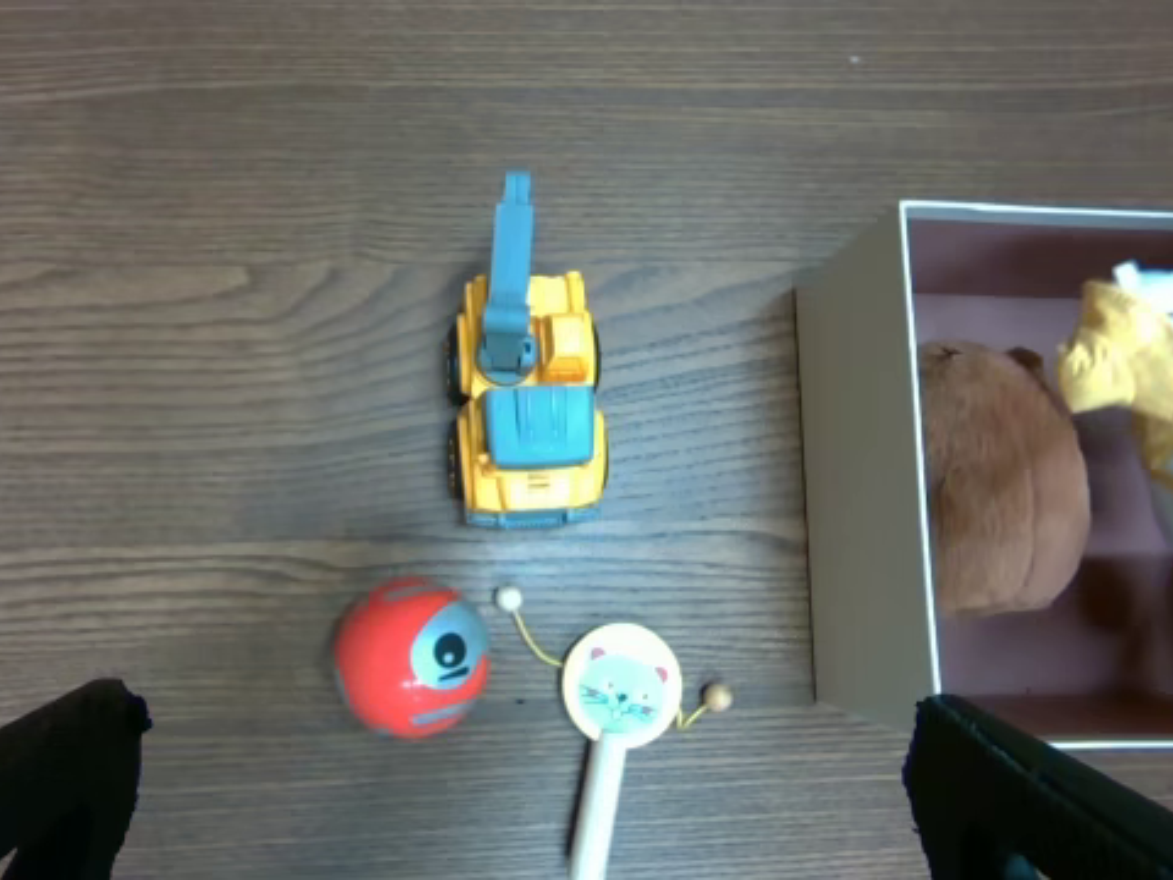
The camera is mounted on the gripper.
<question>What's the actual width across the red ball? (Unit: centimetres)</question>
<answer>5.5 cm, roughly.</answer>
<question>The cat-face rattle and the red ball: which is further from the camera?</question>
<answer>I'd go with the cat-face rattle.</answer>
